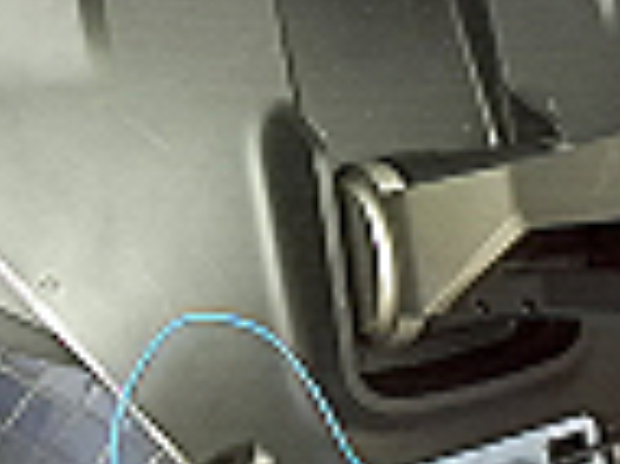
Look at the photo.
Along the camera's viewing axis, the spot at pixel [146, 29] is 409 millimeters out.
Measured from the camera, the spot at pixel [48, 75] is 385 millimeters away.
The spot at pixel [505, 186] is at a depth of 262 millimeters.
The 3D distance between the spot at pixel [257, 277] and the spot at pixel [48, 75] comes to 189 millimeters.
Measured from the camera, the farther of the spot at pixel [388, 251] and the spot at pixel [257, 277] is the spot at pixel [257, 277].
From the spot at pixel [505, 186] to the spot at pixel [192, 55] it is 252 millimeters.
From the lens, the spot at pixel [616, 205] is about 213 millimeters away.
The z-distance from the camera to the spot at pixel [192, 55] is 415 millimeters.
